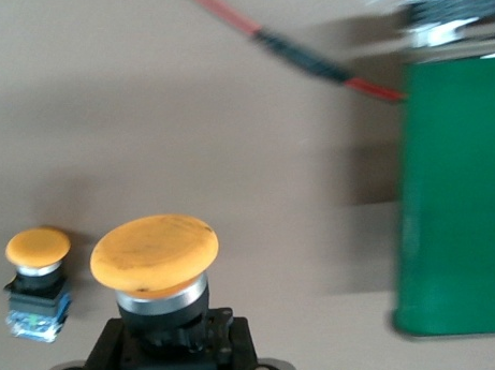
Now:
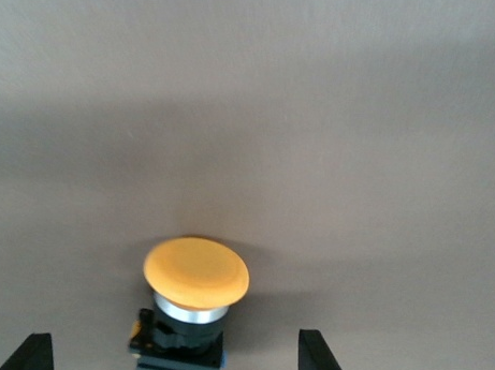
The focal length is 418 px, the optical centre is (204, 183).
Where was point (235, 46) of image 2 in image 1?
[48, 126]
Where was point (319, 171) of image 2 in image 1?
[106, 190]
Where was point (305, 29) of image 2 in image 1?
[83, 117]
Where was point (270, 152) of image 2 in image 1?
[77, 181]
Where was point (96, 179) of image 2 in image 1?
out of view
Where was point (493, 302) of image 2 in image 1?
[222, 264]
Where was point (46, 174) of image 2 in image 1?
out of view
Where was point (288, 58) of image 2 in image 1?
[77, 131]
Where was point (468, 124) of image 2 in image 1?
[183, 165]
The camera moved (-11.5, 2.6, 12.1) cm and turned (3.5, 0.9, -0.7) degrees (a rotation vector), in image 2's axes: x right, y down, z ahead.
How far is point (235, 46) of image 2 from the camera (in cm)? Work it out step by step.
Same point in image 1: (48, 126)
Lens distortion: small
Without the rotation = (48, 126) rotated by (-3.5, -0.9, 0.7) degrees = (42, 150)
Parallax in x = 42 - 235 = -193 px
Pixels from centre = 42 - 204 = -162 px
Depth = (focal length · move right - pixels from centre · move ahead) / parallax = (418 · (-11.5) - (-162) · 12.1) / (-193) = (-4807 - (-1960.2)) / (-193) = -2846.8 / (-193) = 14.8 cm
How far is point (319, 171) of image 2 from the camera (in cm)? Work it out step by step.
Same point in image 1: (106, 190)
Lens distortion: small
Without the rotation = (106, 190) rotated by (-3.5, -0.9, 0.7) degrees = (99, 214)
Parallax in x = 99 - 319 = -220 px
Pixels from centre = 99 - 204 = -105 px
Depth = (focal length · move right - pixels from centre · move ahead) / parallax = (418 · (-11.5) - (-105) · 12.1) / (-220) = (-4807 - (-1270.5)) / (-220) = -3536.5 / (-220) = 16.1 cm
